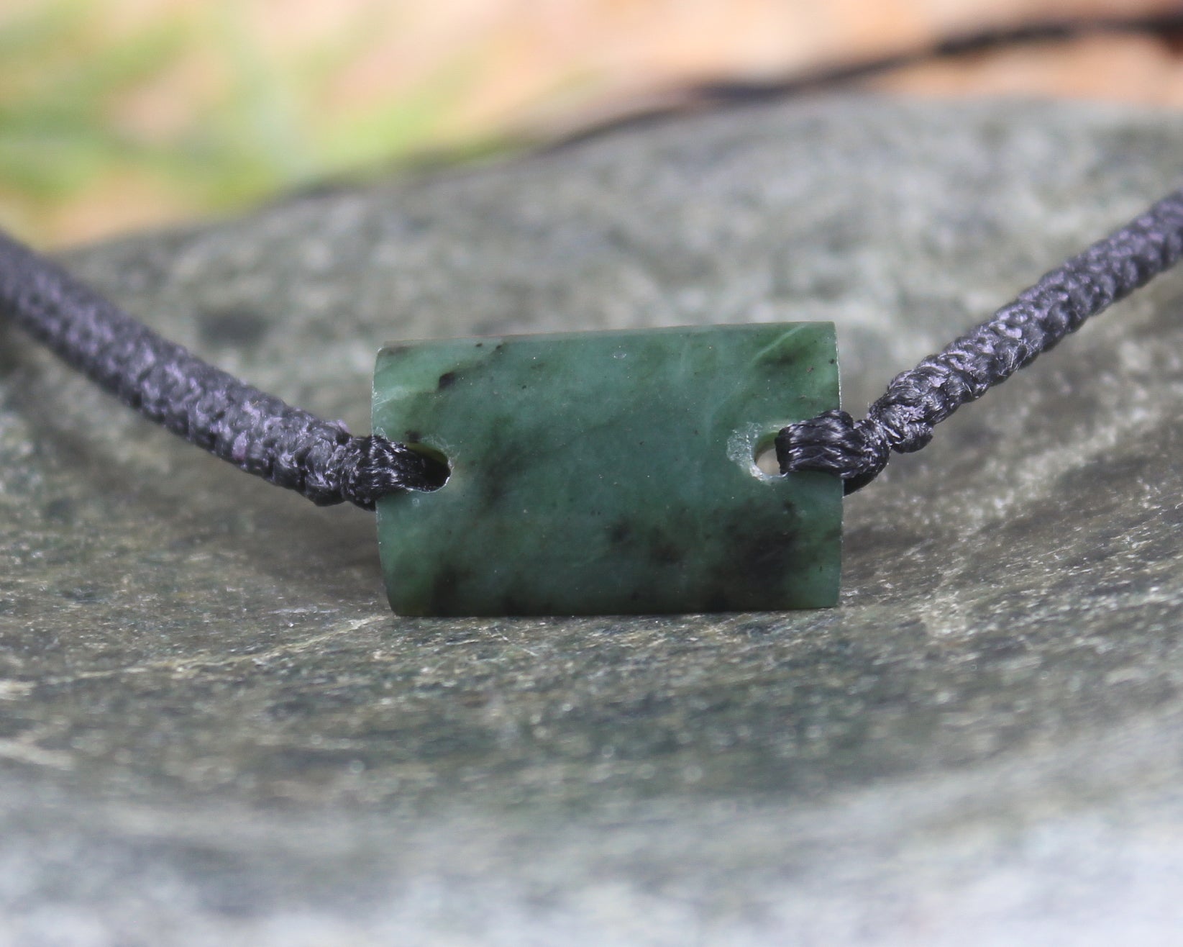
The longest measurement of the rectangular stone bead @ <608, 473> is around 2.1 centimetres.
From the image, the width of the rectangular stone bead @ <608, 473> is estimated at 1.3 centimetres.
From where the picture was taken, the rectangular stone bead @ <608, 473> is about 8.7 centimetres away.
